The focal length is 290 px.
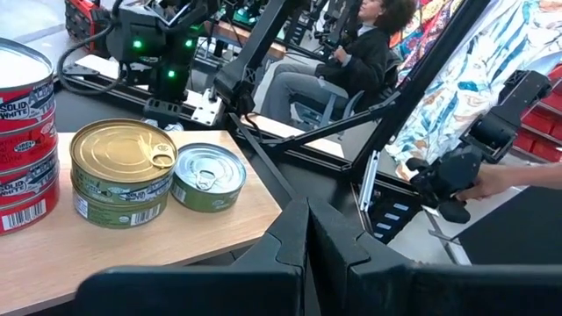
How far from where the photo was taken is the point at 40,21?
2433 millimetres

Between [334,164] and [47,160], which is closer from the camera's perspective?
[47,160]

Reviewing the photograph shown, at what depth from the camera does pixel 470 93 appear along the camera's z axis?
2.58m

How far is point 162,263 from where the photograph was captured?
25.4 centimetres

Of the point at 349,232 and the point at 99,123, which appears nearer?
the point at 349,232

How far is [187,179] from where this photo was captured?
29.7cm

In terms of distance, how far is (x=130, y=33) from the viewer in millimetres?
390

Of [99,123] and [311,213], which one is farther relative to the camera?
[99,123]

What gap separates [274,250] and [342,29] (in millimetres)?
1894

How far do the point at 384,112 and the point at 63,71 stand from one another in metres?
0.73

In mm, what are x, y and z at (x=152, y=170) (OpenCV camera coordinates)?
(-116, 9, 251)

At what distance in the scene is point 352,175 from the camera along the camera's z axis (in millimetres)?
757

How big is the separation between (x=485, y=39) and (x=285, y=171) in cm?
295.9

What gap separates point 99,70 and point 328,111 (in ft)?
5.36

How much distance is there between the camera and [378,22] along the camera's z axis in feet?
5.87

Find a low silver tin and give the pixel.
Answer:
(209, 178)

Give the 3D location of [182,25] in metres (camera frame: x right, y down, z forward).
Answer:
(-0.148, -0.200, 0.417)

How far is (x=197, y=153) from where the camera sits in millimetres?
335
